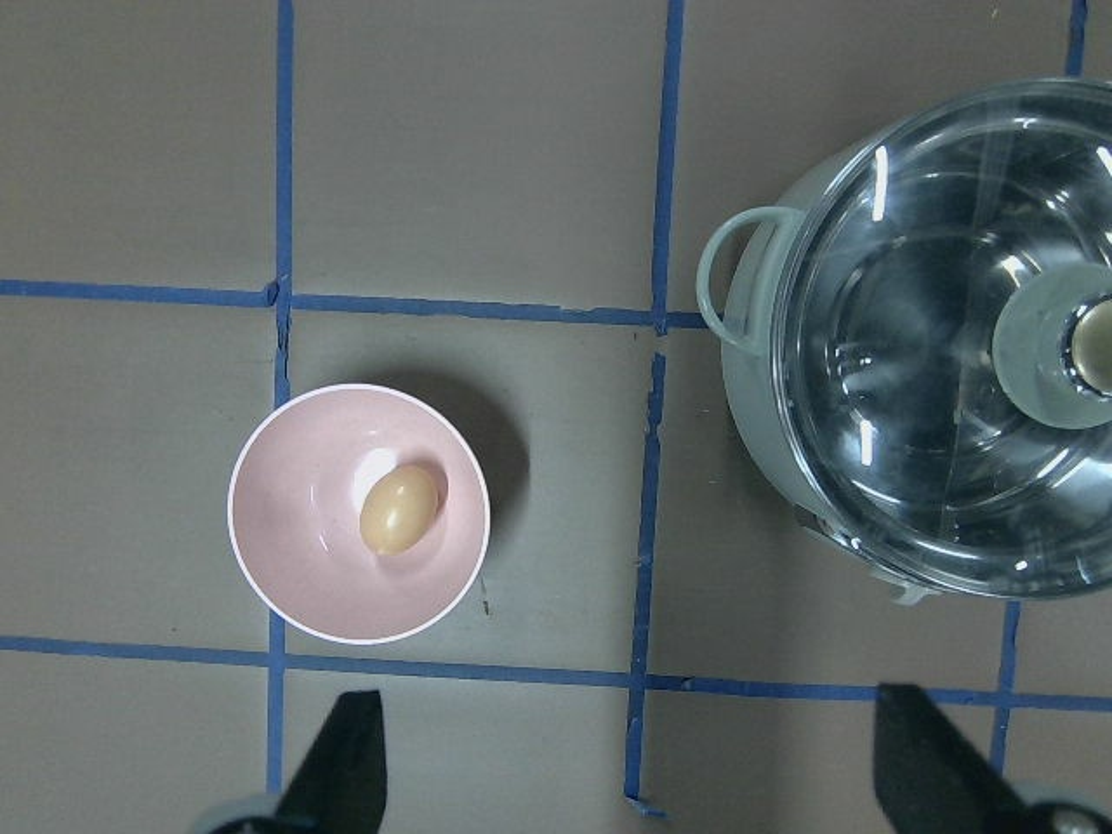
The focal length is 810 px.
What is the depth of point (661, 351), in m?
0.512
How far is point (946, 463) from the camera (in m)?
0.465
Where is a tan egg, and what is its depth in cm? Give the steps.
Position in the image: (400, 508)
Endpoints: (366, 543), (432, 477)
Apparent size = √((432 - 366)² + (543 - 477)²) = 93 px
Actual size ≈ 5.7 cm
Depth = focal length × actual size / apparent size = 810 × 5.7 / 93 = 49.6 cm
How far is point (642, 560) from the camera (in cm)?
52.6
